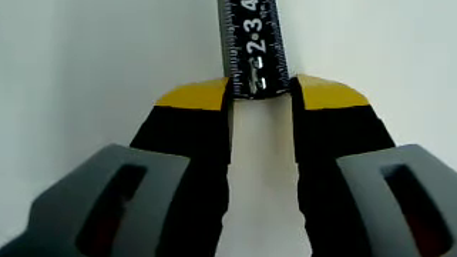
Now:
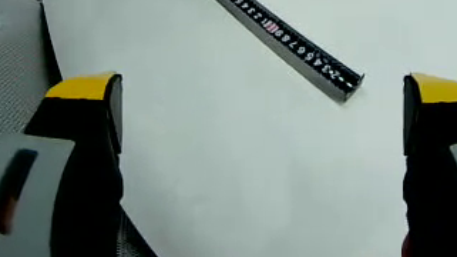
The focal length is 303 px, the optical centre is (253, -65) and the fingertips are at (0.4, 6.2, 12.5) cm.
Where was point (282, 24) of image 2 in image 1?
out of view
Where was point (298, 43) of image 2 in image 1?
out of view
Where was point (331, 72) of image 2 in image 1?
[254, 36]
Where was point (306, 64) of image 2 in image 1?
out of view
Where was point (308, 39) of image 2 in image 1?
out of view
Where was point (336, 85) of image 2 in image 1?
[242, 69]
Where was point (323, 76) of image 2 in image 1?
[237, 34]
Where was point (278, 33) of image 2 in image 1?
out of view
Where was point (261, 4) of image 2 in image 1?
out of view
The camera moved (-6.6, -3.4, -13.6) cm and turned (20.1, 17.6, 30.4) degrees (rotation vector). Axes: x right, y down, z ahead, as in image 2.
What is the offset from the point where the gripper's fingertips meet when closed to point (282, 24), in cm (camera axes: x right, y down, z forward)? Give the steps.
Match in image 1: out of view, so can't triangulate
Depth ≈ 28.3 cm
Right of the camera ≈ 2.8 cm
Down from the camera ≈ 8.6 cm
From the fingertips = (right, down, depth) − fingertips = (2.8, 8.6, 28.3) − (0.4, 6.2, 12.5) = (2.4, 2.4, 15.8) cm
Between the fingers? no
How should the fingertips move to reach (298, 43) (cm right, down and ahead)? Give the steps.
Match in image 1: out of view, so can't triangulate
Depth ≈ 26.4 cm
Right of the camera ≈ 4.1 cm
Down from the camera ≈ 9.9 cm
From the fingertips = (right, down, depth) − fingertips = (4.1, 9.9, 26.4) − (0.4, 6.2, 12.5) = (3.7, 3.7, 13.9) cm
Between the fingers? no
